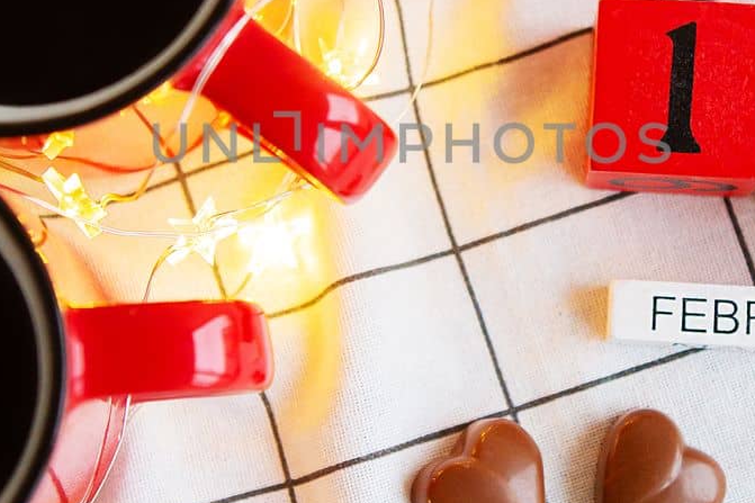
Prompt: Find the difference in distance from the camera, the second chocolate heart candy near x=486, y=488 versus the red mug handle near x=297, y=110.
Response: 4.8 cm

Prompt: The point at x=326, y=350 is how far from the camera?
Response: 38.4 cm

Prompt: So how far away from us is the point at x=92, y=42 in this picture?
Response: 32.2 cm

